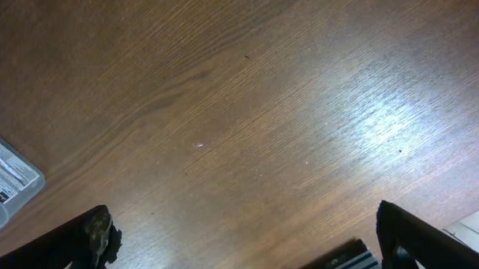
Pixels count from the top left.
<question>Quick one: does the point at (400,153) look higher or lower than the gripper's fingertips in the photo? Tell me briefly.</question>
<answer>The point at (400,153) is higher in the photo.</answer>
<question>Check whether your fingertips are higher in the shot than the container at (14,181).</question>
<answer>No.</answer>
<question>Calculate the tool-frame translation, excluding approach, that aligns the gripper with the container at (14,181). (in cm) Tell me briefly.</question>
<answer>Go 24.3 cm to the left and 10.0 cm down.</answer>
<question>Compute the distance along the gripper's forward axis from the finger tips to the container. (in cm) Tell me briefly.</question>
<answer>15.5 cm.</answer>
